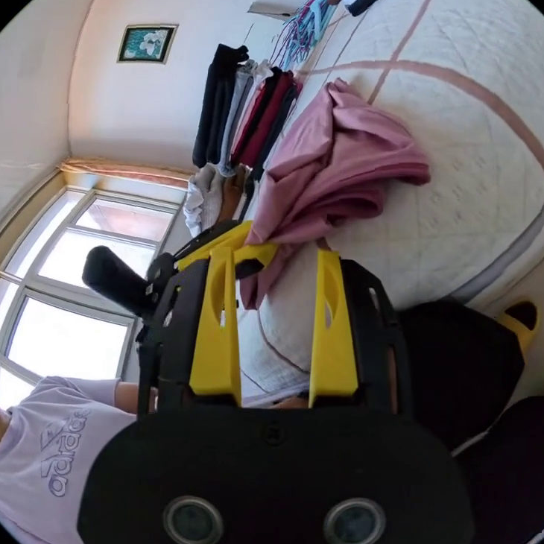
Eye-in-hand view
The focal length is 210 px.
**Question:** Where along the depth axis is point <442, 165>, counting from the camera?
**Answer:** About 8.6 cm.

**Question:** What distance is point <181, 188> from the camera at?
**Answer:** About 174.0 cm.

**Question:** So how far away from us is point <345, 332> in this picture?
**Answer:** About 7.4 cm.

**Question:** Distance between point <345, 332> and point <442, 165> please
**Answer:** About 11.0 cm.

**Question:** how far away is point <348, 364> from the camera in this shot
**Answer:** About 6.4 cm.

